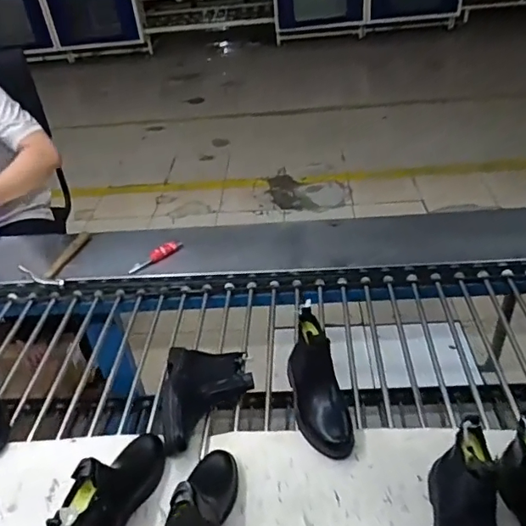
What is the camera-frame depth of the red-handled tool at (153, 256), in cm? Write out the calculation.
Opposite edges: (128, 272), (181, 243)
True size across the view ~ 17.1 cm
Size in the image = sqrt((181 - 128)**2 + (272 - 243)**2) = 60 px
Focal length ~ 500 px
Distance from the camera = focal length * true size / size in the image = 500 * 17.1 / 60 = 142.5 cm
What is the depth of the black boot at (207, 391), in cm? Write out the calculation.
Opposite edges: (175, 346), (175, 454)
True size across the view ~ 21.3 cm
Size in the image = 454 - 346 = 108 px
Distance from the camera = focal length * true size / size in the image = 500 * 21.3 / 108 = 98.6 cm
